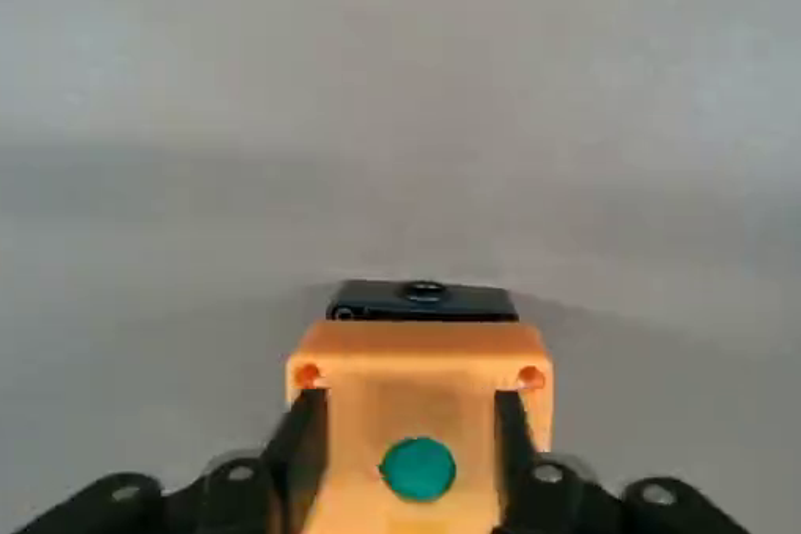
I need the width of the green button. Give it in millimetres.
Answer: around 20 millimeters
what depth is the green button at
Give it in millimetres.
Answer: around 175 millimeters
